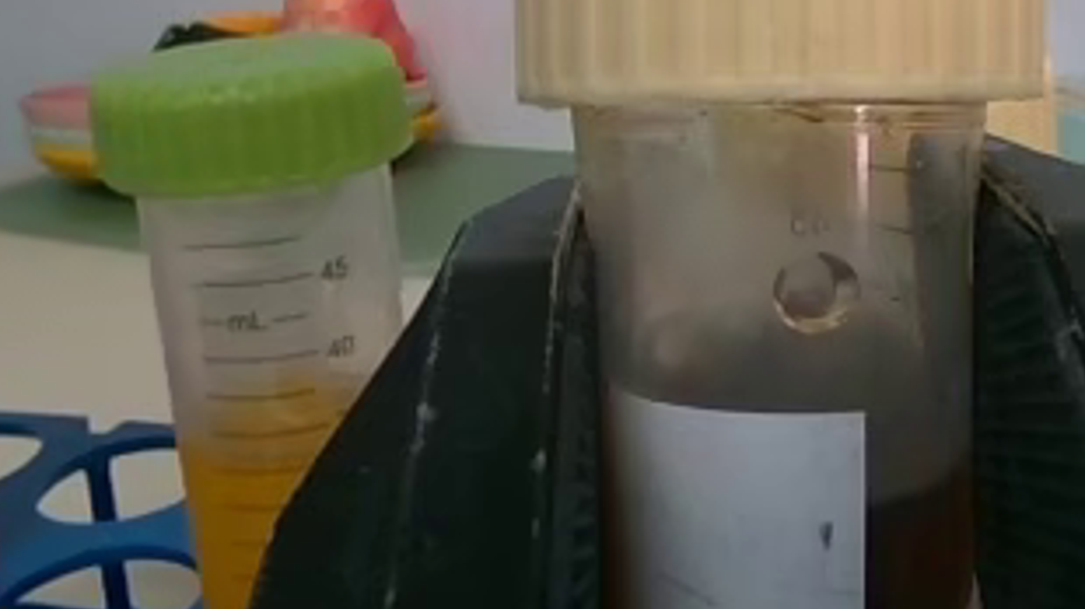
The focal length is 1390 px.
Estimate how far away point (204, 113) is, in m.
0.141
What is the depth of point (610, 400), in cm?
8.3
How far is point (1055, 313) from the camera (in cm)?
7.4
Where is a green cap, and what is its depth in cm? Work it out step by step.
Position in the image: (250, 113)
Opposite edges: (97, 134), (402, 94)
Apparent size = sqrt((402 - 97)^2 + (134 - 94)^2) = 308 px
True size: about 3.3 cm
Distance = focal length * true size / apparent size = 1390 * 3.3 / 308 = 14.9 cm
